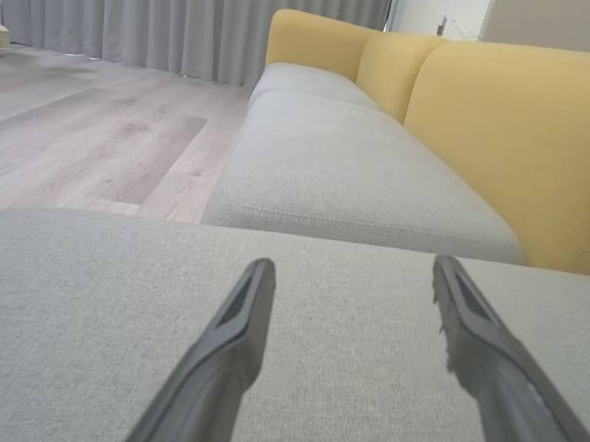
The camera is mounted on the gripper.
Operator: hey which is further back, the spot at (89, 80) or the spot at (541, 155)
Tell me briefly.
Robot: The spot at (89, 80).
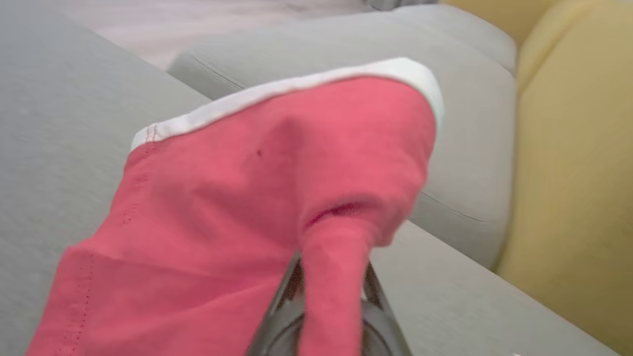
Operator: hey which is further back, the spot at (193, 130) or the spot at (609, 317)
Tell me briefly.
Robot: The spot at (609, 317).
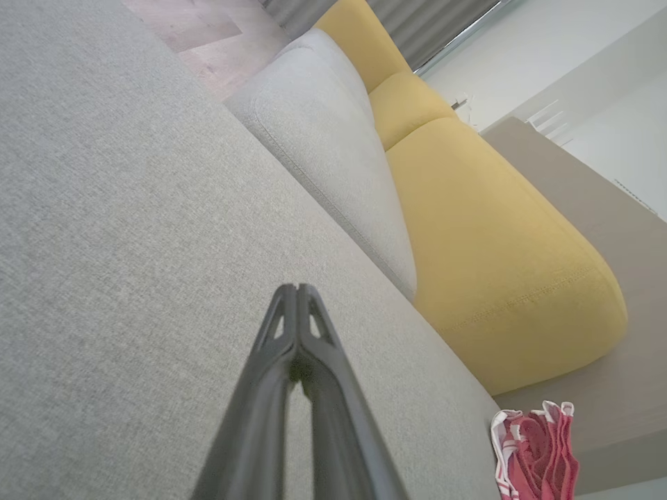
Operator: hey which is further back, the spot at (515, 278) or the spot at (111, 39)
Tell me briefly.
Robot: The spot at (515, 278).
